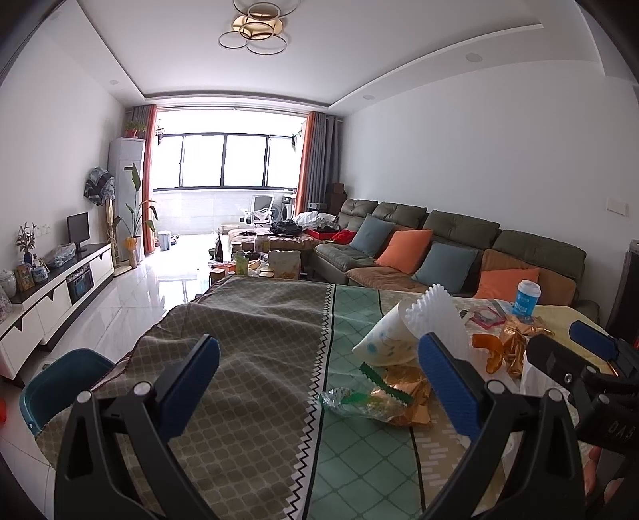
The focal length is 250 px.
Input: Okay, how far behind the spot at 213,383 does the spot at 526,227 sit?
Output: 1061 mm.
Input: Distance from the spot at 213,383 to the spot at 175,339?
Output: 96 mm.
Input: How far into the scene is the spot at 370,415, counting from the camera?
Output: 180 mm.
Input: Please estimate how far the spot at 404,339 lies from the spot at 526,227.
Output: 1720 mm.
